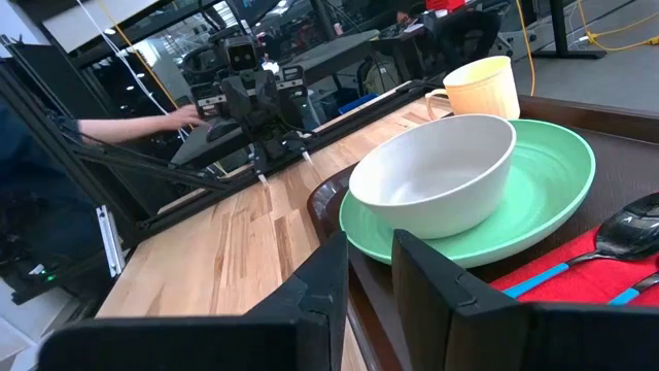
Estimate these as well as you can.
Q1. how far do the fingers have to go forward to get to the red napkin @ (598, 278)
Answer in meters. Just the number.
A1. 0.097

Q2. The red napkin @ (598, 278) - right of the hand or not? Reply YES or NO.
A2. YES

